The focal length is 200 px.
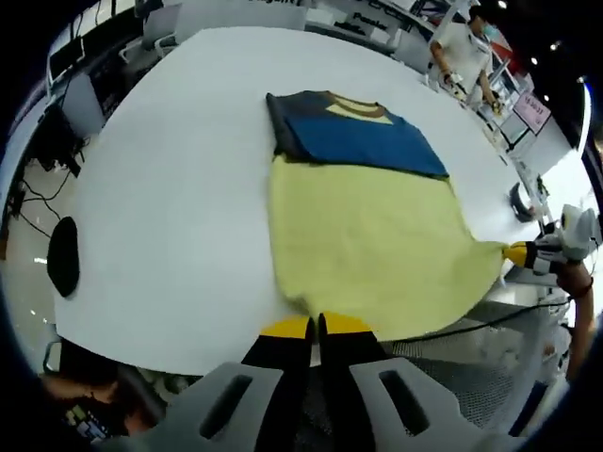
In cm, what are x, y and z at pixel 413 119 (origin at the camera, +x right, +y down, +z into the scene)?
(27.8, -27.8, 41.0)

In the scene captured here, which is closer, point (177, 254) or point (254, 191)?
point (177, 254)

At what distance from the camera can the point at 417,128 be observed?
0.382m

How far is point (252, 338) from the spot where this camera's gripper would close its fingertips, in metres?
0.073

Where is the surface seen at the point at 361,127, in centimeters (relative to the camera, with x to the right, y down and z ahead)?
(9.5, -16.9, 30.5)

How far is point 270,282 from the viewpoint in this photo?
0.585ft

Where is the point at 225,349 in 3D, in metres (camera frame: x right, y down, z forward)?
(-0.071, 0.110, 0.143)

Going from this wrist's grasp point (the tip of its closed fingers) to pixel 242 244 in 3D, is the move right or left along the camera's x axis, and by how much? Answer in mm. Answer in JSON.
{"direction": "left", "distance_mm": 59}

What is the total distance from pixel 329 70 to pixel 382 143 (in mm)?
303

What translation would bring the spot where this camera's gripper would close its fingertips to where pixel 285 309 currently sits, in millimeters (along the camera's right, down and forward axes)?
(-17, 26, 47)

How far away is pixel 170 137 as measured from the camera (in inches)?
8.37

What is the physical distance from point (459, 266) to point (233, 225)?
308 mm

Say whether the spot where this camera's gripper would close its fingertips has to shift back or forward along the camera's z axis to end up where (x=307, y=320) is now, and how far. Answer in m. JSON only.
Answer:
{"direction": "back", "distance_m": 0.022}

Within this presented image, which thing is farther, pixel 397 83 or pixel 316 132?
pixel 397 83

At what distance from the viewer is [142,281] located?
142mm

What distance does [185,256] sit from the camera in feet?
0.543

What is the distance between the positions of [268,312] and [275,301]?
1.2cm

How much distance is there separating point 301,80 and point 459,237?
0.436m

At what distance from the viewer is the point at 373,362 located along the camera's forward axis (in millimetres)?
61

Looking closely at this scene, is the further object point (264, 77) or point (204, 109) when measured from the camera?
point (264, 77)

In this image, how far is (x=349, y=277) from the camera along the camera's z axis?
194 millimetres

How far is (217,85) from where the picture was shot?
28.2 centimetres

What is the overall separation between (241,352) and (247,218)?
0.428 ft

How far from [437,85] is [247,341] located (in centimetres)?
128.8

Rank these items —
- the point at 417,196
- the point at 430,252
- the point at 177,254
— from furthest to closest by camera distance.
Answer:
the point at 417,196 → the point at 430,252 → the point at 177,254

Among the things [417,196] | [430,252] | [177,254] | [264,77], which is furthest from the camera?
[264,77]

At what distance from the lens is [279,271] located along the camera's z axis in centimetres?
18.4
